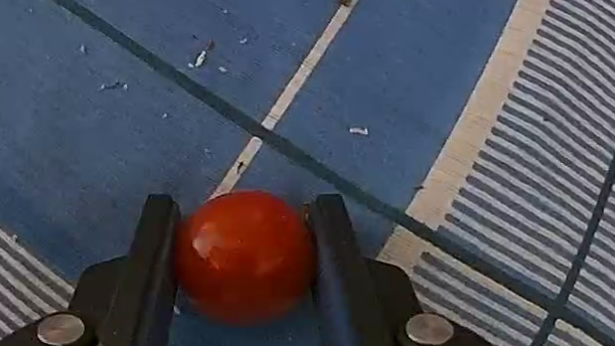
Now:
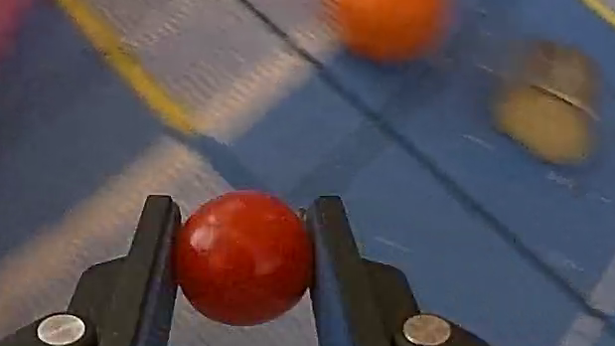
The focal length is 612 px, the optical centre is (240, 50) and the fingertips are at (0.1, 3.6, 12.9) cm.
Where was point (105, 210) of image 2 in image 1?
out of view
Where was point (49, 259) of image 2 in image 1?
out of view
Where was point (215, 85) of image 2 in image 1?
out of view
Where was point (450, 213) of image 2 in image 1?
[41, 19]
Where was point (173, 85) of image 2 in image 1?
out of view
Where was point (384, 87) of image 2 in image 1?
out of view
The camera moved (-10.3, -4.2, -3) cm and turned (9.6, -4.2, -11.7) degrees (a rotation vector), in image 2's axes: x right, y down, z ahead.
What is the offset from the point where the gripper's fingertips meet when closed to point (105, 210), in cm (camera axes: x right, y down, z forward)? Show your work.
Same point in image 1: out of view, so can't triangulate
Depth ≈ 17.7 cm
Right of the camera ≈ -4.1 cm
Down from the camera ≈ 4.8 cm
Offset = (right, down, depth) - fingertips = (-4.1, 4.8, 17.7) - (0.1, 3.6, 12.9) = (-4.2, 1.2, 4.8) cm
Is that point where the fingertips would close? no
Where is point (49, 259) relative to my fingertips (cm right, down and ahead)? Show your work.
Same point in image 1: out of view, so can't triangulate
Depth ≈ 16.7 cm
Right of the camera ≈ -5.7 cm
Down from the camera ≈ 6.2 cm
Offset = (right, down, depth) - fingertips = (-5.7, 6.2, 16.7) - (0.1, 3.6, 12.9) = (-5.8, 2.6, 3.8) cm
Is that point where the fingertips would close? no
